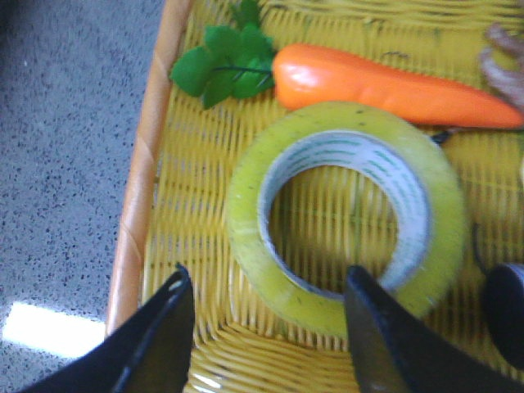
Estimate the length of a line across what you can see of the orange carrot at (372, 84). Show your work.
True size: about 13.1 cm
Opposite edges: (272, 73), (502, 99)
Apparent size = sqrt((502 - 272)^2 + (99 - 73)^2) = 231 px
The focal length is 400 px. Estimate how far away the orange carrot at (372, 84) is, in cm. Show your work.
Distance = focal length * true size / apparent size = 400 * 13.1 / 231 = 22.7 cm
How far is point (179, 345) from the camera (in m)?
0.095
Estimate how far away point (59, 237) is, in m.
0.257
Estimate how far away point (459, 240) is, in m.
0.186
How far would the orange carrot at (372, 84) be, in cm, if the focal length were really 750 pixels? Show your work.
Distance = focal length * true size / apparent size = 750 * 13.1 / 231 = 42.5 cm
